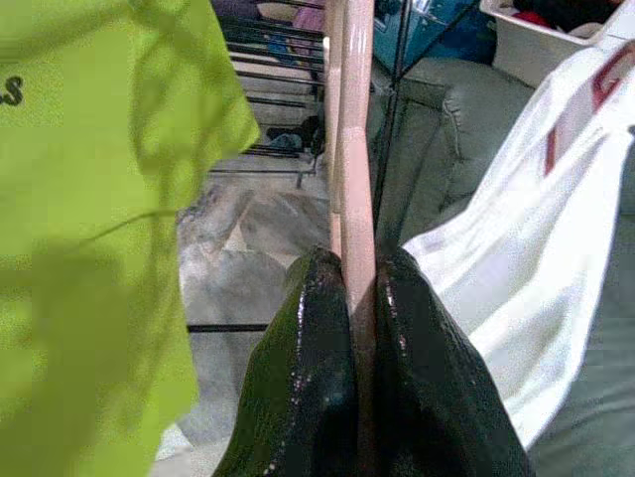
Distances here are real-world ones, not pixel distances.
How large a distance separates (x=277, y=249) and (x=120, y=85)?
2.808ft

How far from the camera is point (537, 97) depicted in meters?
0.409

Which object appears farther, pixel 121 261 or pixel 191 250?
pixel 191 250

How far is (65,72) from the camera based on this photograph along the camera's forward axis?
222 mm

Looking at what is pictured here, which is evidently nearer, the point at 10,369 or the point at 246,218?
the point at 10,369

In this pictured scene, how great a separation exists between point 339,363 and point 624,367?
0.532 meters

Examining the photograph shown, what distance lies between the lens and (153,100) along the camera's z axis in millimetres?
277

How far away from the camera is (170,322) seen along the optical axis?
1.297 feet

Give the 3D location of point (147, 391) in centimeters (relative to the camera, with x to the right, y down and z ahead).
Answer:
(-16.8, 15.4, 39.3)

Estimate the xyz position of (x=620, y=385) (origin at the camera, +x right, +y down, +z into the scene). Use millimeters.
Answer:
(332, 164, 435)

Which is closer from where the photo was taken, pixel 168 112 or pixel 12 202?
pixel 12 202

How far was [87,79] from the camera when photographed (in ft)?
0.767

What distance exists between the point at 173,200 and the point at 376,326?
280 millimetres

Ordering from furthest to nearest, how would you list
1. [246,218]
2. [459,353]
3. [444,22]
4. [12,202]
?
[246,218] → [444,22] → [12,202] → [459,353]

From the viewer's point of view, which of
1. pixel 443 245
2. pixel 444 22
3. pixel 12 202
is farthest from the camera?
pixel 444 22

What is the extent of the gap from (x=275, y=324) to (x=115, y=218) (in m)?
0.254

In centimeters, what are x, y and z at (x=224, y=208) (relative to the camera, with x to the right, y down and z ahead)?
(-27.8, -7.9, 119.9)

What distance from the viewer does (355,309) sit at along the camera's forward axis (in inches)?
2.98

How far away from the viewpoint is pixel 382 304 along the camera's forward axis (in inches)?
2.78

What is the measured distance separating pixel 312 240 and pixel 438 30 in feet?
2.008

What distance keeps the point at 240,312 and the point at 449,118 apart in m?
0.606

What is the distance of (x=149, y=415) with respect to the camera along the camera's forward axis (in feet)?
1.351

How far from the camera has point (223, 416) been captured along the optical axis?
75.3 centimetres
